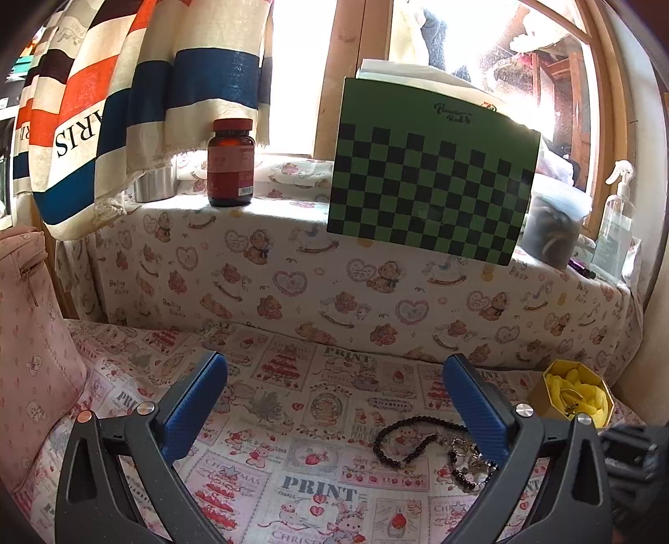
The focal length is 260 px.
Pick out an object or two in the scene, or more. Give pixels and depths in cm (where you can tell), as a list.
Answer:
- pink cushion (29, 347)
- green checkered box (430, 176): 17.7 cm
- spray bottle (614, 222)
- grey tub (551, 226)
- black bead bracelet (401, 440)
- brown pill bottle (231, 163): 24.1 cm

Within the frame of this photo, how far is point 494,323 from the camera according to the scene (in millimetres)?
252

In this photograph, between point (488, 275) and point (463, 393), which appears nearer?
point (463, 393)

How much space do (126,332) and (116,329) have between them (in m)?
0.021

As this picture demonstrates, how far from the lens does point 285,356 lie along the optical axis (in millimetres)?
270

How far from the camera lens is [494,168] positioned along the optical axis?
16.3 cm

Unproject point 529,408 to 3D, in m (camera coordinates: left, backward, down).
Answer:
(-0.067, -0.060, 0.044)

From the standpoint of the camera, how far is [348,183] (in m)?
0.191

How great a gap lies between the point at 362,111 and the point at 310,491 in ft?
0.911

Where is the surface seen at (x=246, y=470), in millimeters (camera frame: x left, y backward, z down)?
(63, -142, 140)

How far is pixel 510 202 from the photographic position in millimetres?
173

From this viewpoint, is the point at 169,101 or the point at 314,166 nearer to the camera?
the point at 169,101

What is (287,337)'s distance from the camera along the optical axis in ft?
0.981

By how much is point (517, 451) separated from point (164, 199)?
40.9cm

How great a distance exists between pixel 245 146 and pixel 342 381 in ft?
0.880

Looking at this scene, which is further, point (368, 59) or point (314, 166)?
point (314, 166)

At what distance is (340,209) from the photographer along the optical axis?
7.96 inches

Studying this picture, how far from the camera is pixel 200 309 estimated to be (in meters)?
0.302
